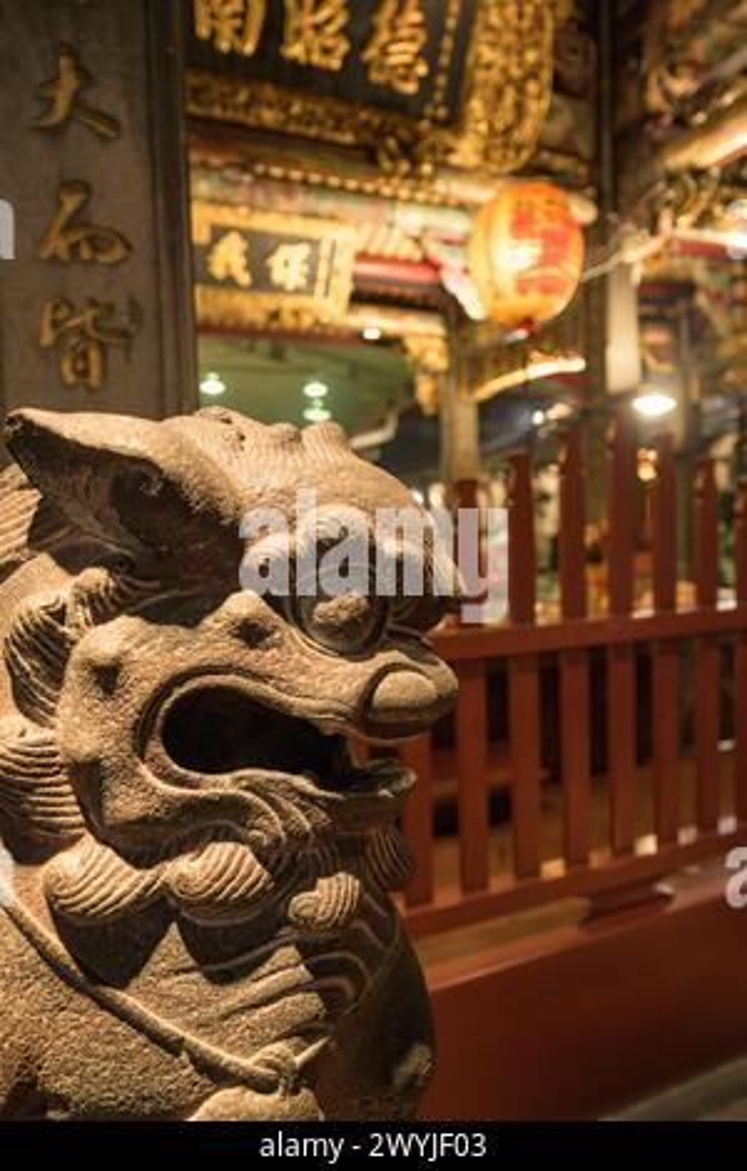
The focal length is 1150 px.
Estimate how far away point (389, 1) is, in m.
3.669
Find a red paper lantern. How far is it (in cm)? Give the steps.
Position in the image: (526, 252)
Opposite edges: (516, 327), (534, 180)
Size in pixels = sqrt((534 - 516)^2 + (327 - 180)^2) = 148 px
True size ≈ 50.4 cm
Depth = focal length * true size / size in pixels = 1150 * 50.4 / 148 = 391.6 cm
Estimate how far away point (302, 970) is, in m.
1.084
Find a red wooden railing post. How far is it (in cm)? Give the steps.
Position in the image: (623, 654)
Opposite edges: (623, 414), (623, 853)
Size in pixels = 853 - 414 = 439 px
True size ≈ 83.4 cm
Depth = focal length * true size / size in pixels = 1150 * 83.4 / 439 = 218.5 cm
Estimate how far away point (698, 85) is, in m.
4.583
